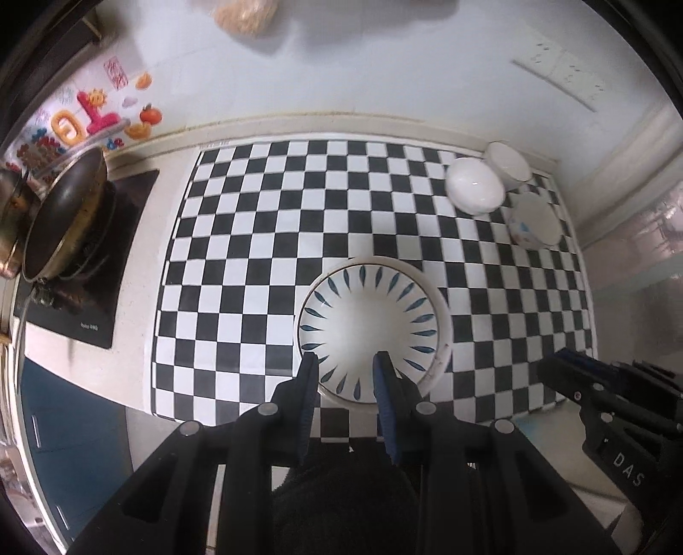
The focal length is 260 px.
> Is pixel column 521, row 416 or pixel column 509, row 115 the nearer one?
Pixel column 521, row 416
> Please determine how far apart pixel column 509, row 115 and pixel column 477, row 148 are.
11.5 centimeters
> Of the two, pixel column 248, row 91 and pixel column 144, row 345, which is closest to the camera?
Pixel column 144, row 345
> How much extra depth does pixel column 477, row 148 have over pixel column 485, row 367?
13.0 centimeters
> Let me know the depth of pixel column 480, row 354.
31.9 centimeters
